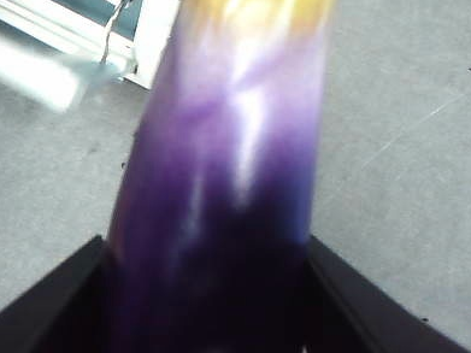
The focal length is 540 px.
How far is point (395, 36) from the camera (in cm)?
52.3
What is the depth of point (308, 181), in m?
0.096
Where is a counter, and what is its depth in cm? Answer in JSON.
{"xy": [453, 136], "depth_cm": 48.8}
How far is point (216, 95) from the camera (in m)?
0.088
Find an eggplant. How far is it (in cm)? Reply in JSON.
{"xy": [224, 196], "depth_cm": 8.9}
